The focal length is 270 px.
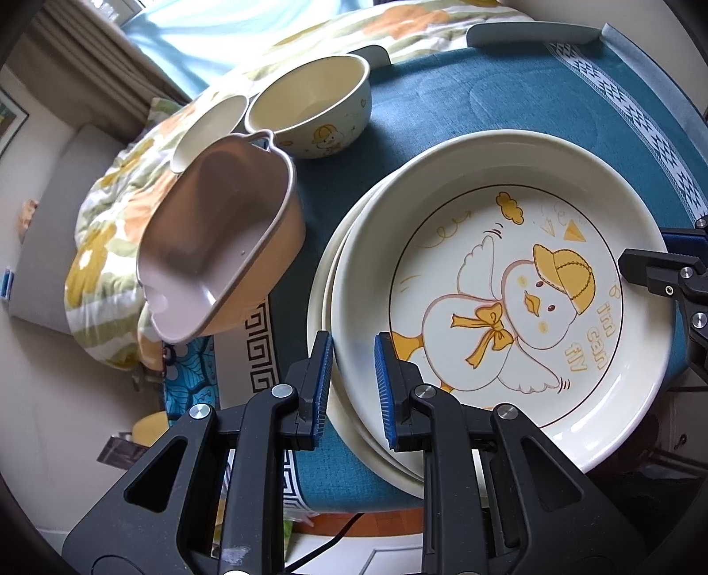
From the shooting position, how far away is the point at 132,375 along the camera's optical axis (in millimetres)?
775

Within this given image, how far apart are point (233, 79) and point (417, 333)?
105.3 centimetres

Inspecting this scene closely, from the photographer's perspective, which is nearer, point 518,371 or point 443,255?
point 518,371

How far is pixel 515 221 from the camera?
0.429 feet

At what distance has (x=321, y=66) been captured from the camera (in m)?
0.207

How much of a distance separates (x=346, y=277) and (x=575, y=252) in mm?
126

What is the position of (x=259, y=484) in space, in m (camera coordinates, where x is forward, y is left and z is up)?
(0.041, 0.020, -0.044)

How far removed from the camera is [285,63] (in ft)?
2.288

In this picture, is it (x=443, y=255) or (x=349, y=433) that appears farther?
(x=443, y=255)

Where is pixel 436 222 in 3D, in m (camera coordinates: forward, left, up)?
(0.146, -0.046, 0.027)

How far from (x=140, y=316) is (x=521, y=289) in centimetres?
71.7

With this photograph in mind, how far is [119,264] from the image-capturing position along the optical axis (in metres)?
0.547

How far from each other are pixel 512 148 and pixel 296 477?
24.2cm

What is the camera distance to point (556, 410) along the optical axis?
94mm

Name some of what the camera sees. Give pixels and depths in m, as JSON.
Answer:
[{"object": "small white dish", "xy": [208, 128], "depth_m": 0.262}, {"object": "cream duck bowl", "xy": [310, 106], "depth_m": 0.232}, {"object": "pink-brown eared bowl", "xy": [213, 239], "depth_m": 0.234}, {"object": "cream duck-print plate", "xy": [509, 301], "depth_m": 0.123}]

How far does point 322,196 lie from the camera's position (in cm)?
21.3

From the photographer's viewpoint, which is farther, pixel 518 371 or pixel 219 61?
pixel 219 61

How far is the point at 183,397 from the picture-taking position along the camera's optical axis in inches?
7.44
